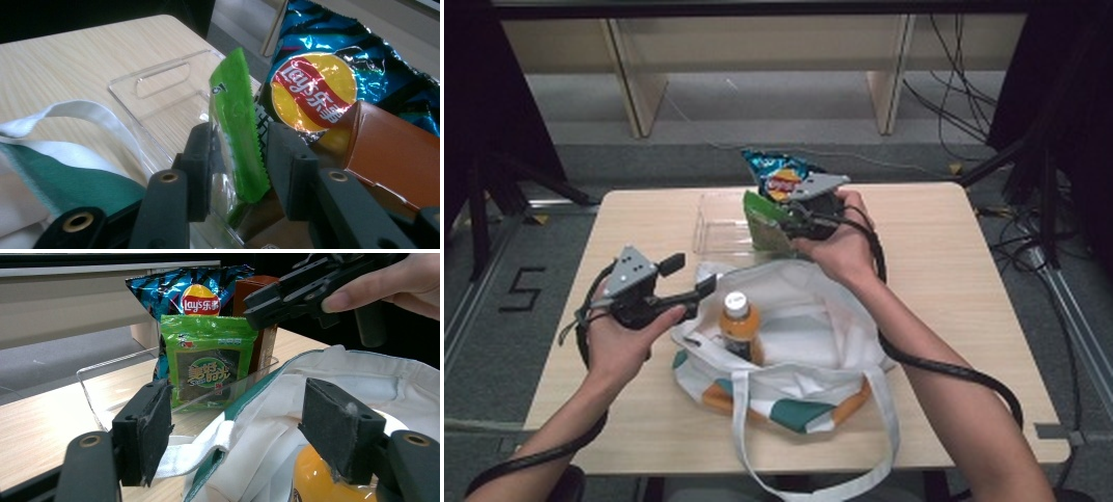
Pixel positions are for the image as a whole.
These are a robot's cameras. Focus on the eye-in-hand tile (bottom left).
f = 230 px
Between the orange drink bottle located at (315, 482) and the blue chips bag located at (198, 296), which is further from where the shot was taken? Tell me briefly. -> The blue chips bag is the farther one.
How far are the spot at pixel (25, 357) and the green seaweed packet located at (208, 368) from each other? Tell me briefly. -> 2080 millimetres
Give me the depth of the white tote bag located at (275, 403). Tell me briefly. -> Close to 279 millimetres.
